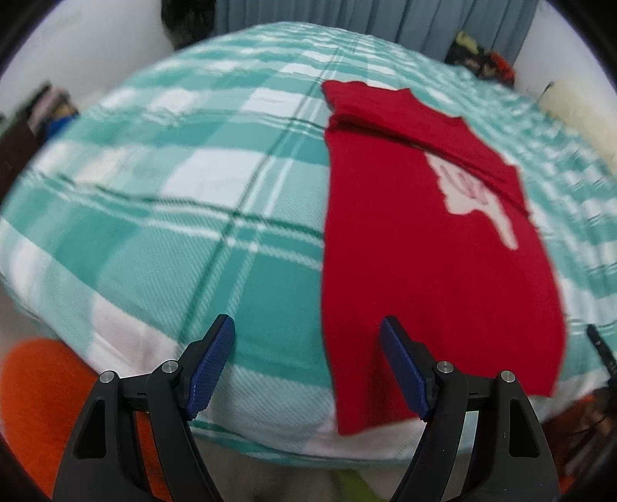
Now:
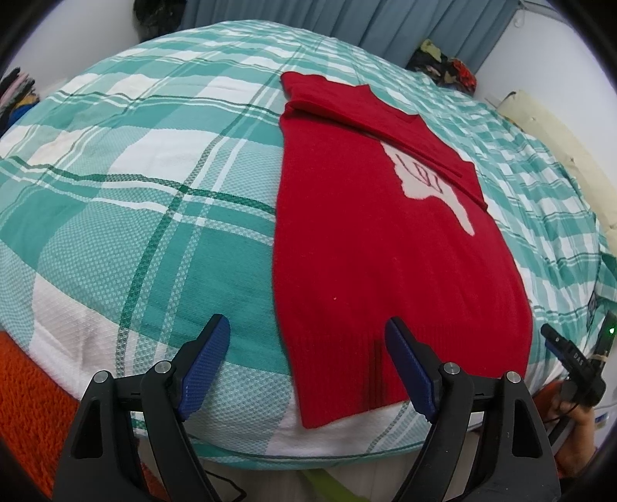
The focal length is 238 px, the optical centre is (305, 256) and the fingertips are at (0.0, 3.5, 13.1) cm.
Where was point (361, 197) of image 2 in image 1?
[405, 216]
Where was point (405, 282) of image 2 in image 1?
[444, 303]
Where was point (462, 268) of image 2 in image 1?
[502, 286]
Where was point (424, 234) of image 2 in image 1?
[466, 253]
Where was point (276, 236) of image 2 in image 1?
[324, 260]
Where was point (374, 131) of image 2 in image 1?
[418, 141]
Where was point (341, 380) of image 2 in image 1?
[377, 393]
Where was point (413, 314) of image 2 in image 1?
[450, 335]
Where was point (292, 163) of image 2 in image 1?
[338, 182]
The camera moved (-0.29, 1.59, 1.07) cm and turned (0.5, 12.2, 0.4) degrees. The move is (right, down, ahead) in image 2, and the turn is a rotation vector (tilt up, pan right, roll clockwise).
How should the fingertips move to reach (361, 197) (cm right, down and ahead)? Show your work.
In image 1: (405, 216)
Lens distortion: small
With the camera's turn undone = (405, 216) rotated by (-0.5, -12.2, -0.4) degrees = (349, 220)
Disparity in y = 220 − 197 = 23 px
Pixels from centre = 220 − 256 = -36 px
Depth = (focal length × move down − pixels from centre × move ahead) ÷ disparity = (238 × 1.59 − (-36) × 1.07) ÷ 23 = (378.42 − (-38.52)) ÷ 23 = 416.94 ÷ 23 = 18.1 cm
Right of the camera ≈ 4.4 cm
Down from the camera ≈ -4.7 cm
From the fingertips = (right, down, depth) − fingertips = (4.4, -4.7, 18.1) − (0.0, 3.5, 13.1) = (4.4, -8.2, 5.0) cm
Would closing now pinch that exact spot? no
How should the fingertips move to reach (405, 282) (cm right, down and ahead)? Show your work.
In image 1: (444, 303)
Lens distortion: too large to triangulate
Depth ≈ 14.8 cm
Right of the camera ≈ 6.6 cm
Down from the camera ≈ 1.7 cm
From the fingertips = (right, down, depth) − fingertips = (6.6, 1.7, 14.8) − (0.0, 3.5, 13.1) = (6.6, -1.8, 1.7) cm
Would closing now pinch that exact spot? no
